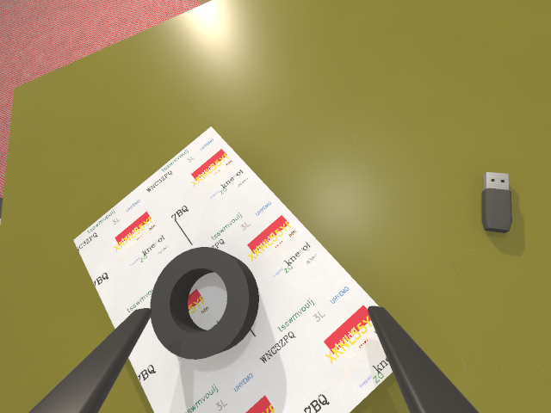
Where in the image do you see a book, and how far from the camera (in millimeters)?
(294,276), 157 millimeters

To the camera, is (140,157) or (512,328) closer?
(512,328)

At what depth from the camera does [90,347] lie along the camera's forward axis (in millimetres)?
204

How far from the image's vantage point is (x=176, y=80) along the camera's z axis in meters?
0.278

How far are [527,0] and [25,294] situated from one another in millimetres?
470

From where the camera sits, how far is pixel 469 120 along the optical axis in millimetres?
201

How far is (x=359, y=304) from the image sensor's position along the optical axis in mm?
146

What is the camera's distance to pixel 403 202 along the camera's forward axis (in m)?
0.191

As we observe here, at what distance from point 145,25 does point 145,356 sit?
6.380 ft

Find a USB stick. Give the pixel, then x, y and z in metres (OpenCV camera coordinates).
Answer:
(496, 203), at (0.134, -0.002, 0.171)

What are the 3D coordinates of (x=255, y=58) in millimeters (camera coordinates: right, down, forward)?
(-19, -139, 265)

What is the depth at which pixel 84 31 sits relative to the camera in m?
1.711

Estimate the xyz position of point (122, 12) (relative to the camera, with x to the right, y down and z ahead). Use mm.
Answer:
(-919, -1168, 1693)

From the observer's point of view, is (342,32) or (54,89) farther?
(54,89)

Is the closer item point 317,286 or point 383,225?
point 317,286

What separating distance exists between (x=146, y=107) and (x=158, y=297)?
0.657 ft

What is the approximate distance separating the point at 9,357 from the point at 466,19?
1.472 ft

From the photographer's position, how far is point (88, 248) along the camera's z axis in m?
0.193

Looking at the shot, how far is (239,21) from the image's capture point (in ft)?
0.942
